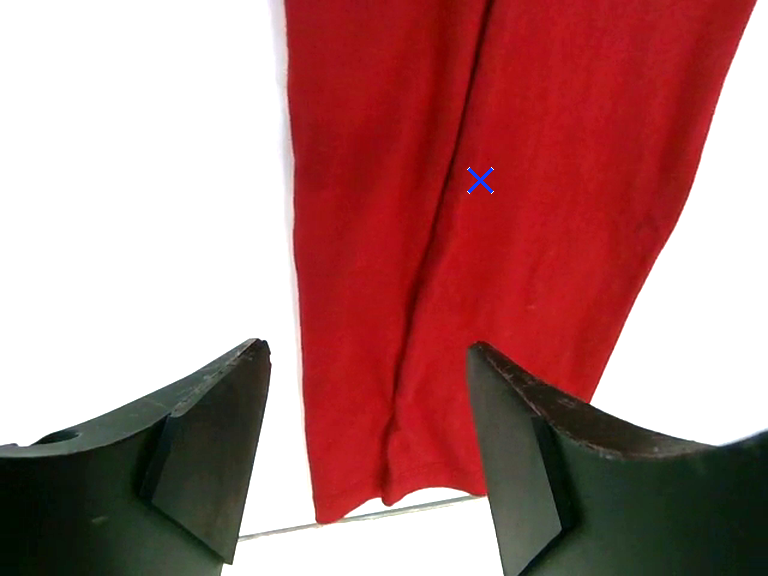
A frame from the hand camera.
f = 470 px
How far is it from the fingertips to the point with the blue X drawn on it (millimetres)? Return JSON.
{"value_mm": 104}
